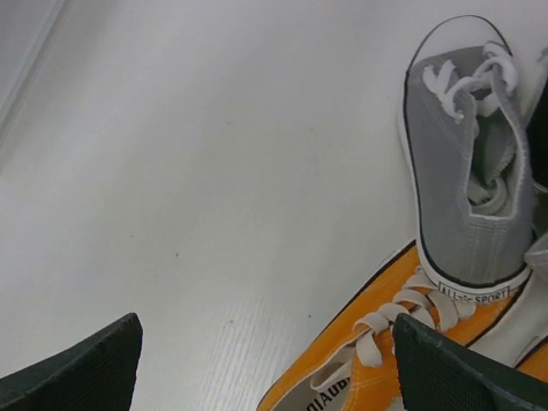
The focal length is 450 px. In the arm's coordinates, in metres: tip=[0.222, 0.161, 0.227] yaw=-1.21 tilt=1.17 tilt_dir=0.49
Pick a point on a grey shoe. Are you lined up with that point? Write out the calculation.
Grey shoe: at (463, 136)
Spot straight below the gripper: (335, 358)
Error right in the image ≈ 0.091 m
Error up in the image ≈ 0.133 m
Image right, in the arm's axes = (cos(yaw), sin(yaw)) = (cos(-1.21), sin(-1.21)) = (0.353, -0.936)
Image up, in the arm's axes = (-sin(yaw), cos(yaw)) = (0.936, 0.353)
Move = error right · image right + error up · image up = 0.091 · (0.353, -0.936) + 0.133 · (0.936, 0.353) = (0.157, -0.038) m
New position = tip + move = (0.222, 0.161) + (0.157, -0.038) = (0.379, 0.123) m
Length of the move = √(0.157² + (-0.038)²) = 0.162 m
Lined up (within 0.02 m)? 0.162 ≥ 0.02, so no
